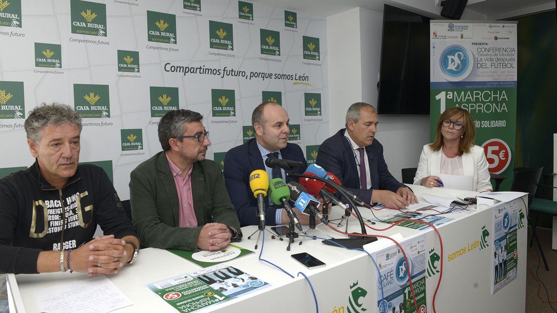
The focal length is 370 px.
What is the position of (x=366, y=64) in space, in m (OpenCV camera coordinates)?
(1.03, -1.07, 4.32)

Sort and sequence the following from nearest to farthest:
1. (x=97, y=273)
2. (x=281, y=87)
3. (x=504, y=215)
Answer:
(x=97, y=273) < (x=504, y=215) < (x=281, y=87)

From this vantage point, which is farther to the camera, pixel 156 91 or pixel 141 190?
pixel 156 91

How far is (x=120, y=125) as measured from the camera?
3.12 metres

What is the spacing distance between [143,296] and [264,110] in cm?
152

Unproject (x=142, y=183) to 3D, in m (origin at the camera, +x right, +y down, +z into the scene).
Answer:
(-0.67, 0.13, 1.84)

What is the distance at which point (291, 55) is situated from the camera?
14.1ft

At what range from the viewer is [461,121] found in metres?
2.94

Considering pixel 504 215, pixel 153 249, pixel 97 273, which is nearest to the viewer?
pixel 97 273

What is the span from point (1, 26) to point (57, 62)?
15.4 inches

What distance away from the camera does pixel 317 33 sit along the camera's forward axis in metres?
4.53

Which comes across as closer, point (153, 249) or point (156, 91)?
point (153, 249)

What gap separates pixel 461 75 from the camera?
14.6 ft

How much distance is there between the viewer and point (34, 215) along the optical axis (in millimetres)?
1477

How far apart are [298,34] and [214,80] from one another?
1299 mm

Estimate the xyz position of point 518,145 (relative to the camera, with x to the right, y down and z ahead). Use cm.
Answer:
(334, -15, 514)

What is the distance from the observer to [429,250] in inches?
66.4

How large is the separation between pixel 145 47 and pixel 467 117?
9.05 feet

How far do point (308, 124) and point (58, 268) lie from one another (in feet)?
11.6

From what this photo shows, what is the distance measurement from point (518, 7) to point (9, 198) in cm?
605

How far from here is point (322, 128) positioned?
15.2 feet

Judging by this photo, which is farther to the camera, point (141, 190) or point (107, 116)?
point (107, 116)

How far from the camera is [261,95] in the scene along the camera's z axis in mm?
4055
